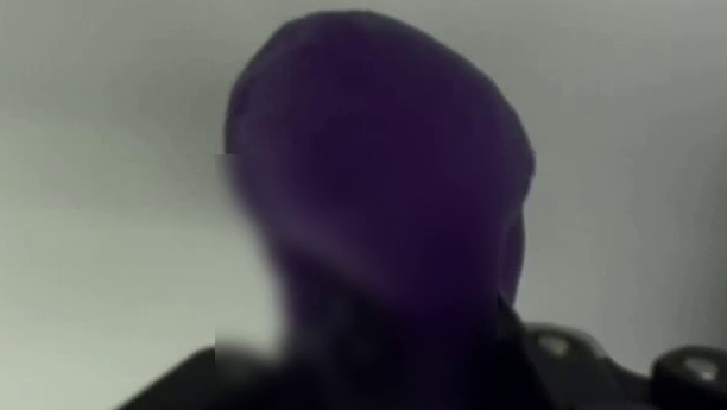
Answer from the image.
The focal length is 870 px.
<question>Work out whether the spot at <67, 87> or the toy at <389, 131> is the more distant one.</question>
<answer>spot at <67, 87></answer>
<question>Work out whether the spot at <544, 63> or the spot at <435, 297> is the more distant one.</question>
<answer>spot at <544, 63></answer>
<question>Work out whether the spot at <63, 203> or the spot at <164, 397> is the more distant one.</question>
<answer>spot at <63, 203></answer>
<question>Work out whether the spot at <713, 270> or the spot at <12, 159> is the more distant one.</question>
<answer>spot at <713, 270></answer>
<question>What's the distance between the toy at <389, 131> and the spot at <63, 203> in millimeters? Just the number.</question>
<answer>134</answer>
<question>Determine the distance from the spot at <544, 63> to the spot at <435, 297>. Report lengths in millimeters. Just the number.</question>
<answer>164</answer>
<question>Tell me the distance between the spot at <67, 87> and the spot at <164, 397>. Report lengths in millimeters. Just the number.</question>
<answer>159</answer>
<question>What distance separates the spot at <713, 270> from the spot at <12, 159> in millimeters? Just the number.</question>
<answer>235</answer>
